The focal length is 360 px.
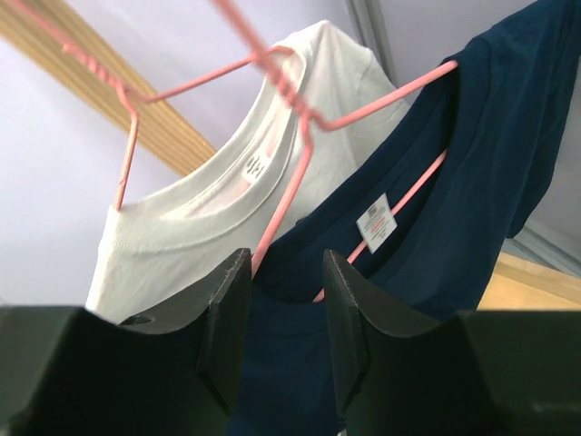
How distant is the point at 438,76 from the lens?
7.27 inches

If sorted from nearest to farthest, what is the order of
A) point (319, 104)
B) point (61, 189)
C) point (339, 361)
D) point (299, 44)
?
point (339, 361) → point (299, 44) → point (319, 104) → point (61, 189)

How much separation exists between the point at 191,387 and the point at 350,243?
6.27 inches

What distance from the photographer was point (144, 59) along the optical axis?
0.385 meters

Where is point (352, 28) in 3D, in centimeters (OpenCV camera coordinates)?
(8.8, -27.4, 51.2)

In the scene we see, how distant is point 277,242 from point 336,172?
0.218 metres

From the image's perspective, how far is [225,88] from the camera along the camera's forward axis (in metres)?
0.460

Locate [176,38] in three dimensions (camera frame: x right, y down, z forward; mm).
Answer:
(-129, -200, 393)

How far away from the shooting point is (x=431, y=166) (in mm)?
228

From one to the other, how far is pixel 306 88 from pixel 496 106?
15.6cm

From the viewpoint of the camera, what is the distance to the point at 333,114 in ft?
1.163

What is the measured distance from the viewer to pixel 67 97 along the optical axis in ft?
1.223

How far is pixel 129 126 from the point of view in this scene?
33.0 centimetres

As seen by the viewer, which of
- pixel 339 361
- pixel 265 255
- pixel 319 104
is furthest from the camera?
pixel 319 104

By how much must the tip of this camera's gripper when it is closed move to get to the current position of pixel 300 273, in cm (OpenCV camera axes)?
(0.7, 1.3, 4.6)

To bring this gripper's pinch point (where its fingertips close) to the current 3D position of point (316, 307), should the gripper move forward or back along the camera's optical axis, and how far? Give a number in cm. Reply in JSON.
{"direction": "forward", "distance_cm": 6.6}

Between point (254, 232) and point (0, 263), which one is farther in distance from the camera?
point (0, 263)

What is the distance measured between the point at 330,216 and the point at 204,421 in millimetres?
130

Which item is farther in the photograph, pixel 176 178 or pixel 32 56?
pixel 176 178

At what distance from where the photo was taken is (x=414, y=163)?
217 mm

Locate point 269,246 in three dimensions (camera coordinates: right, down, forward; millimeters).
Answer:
(-11, 14, 173)

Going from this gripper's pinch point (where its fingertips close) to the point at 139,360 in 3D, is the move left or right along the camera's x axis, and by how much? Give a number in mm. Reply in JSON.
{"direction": "left", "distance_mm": 18}

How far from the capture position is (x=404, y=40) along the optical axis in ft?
1.571

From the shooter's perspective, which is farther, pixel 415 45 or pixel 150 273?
pixel 415 45

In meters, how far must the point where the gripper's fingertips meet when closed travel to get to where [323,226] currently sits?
0.050

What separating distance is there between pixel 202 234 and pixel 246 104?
276mm
